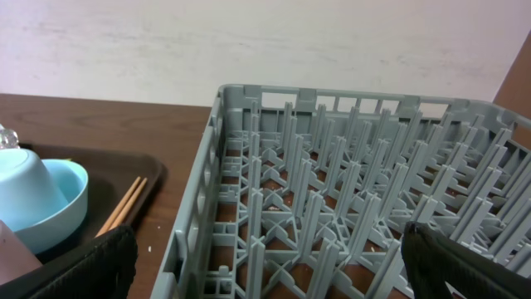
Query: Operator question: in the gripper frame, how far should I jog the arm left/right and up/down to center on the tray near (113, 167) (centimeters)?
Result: You'd move 22.0 cm to the left and 11.6 cm down.
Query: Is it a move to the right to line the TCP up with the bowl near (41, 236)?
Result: no
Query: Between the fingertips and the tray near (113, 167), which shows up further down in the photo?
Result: In the photo, the fingertips appear further down.
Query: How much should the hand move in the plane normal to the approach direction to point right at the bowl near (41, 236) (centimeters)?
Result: The alignment correction needed for the bowl near (41, 236) in the tool frame is 21.2 cm to the left and 11.1 cm down.
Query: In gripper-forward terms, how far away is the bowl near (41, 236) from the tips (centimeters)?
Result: Roughly 12.4 cm.
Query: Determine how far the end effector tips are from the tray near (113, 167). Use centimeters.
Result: 36.8 cm away.
